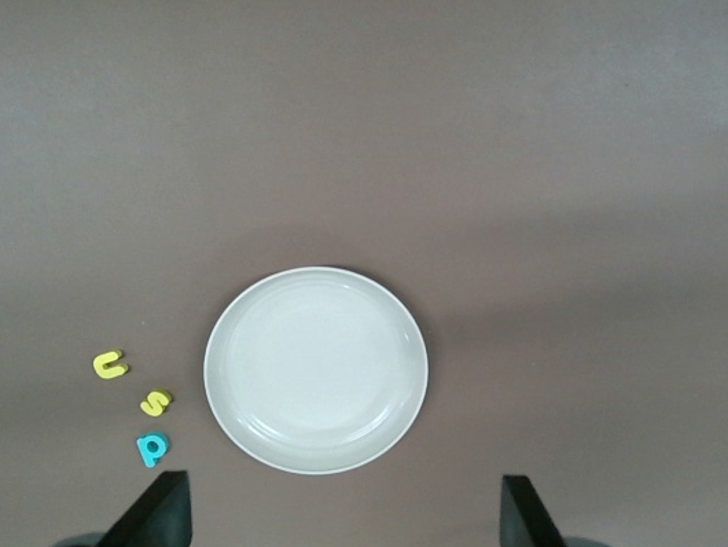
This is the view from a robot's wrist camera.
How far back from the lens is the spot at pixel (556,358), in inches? I'd estimate 19.8 in.
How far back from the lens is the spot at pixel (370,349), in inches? I'd estimate 19.3 in.
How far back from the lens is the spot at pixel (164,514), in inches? I'd estimate 5.2 in.
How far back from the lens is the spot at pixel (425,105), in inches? I'd estimate 17.7 in.
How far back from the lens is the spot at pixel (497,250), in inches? I'd estimate 18.9 in.
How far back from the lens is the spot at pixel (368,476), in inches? I'd estimate 20.5 in.
